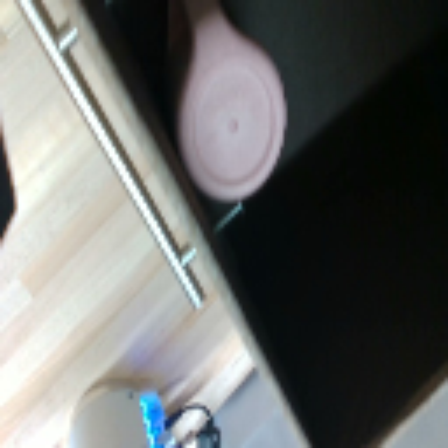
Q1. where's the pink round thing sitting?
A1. in the open drawer

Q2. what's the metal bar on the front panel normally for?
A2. It's a handle for pulling the drawer open and pushing it shut.

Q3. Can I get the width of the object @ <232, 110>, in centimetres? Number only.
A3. 6.8

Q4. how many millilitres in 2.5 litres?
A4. 2.5 litres is 2500 millilitres.

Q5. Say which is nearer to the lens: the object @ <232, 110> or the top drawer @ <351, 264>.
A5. object @ <232, 110>

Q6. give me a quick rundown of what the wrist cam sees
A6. The view is tilted and looks down into an open drawer with a dark interior, with a pale pink round item with a handle inside. The drawer has a metal bar handle on its front. Beyond it is a light wood floor, with a whitish object, a blue glow and some dark cabling near the bottom edge.

